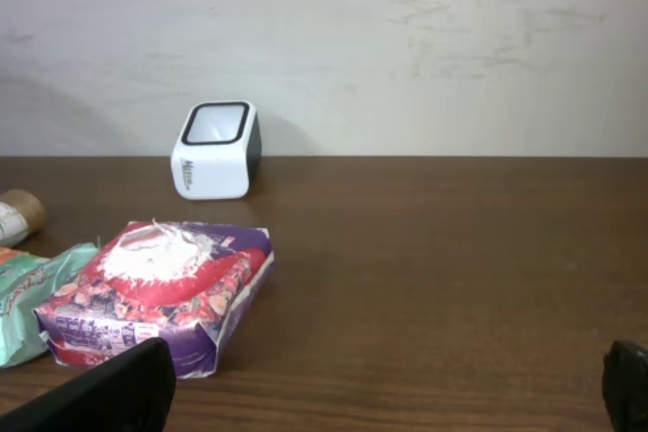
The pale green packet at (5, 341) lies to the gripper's left.
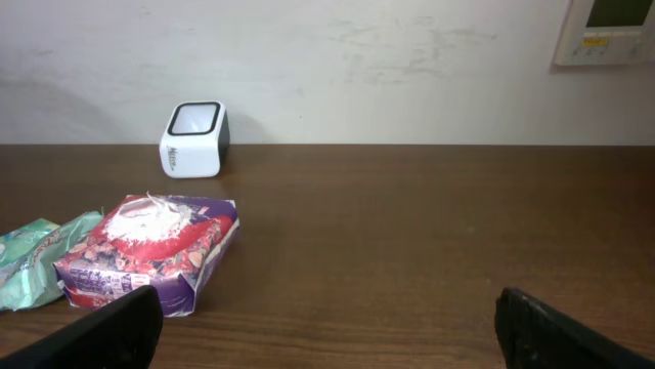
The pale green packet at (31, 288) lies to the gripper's left.
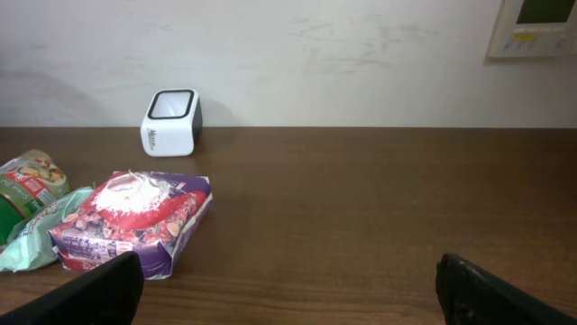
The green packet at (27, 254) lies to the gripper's left.
